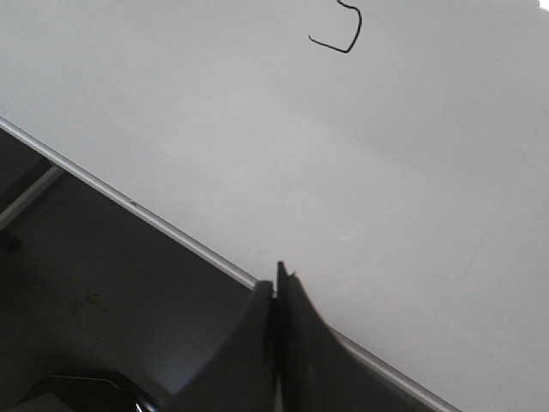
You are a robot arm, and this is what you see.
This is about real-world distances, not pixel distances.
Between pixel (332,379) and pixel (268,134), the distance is 35.3 cm.
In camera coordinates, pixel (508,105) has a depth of 31.1 cm.
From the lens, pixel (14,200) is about 129.4 cm away.
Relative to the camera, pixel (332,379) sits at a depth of 6.8 cm.
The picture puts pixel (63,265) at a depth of 123.0 cm.
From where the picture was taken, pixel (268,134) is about 41.0 cm away.
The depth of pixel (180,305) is 117.6 cm.
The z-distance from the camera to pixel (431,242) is 37.6 cm.
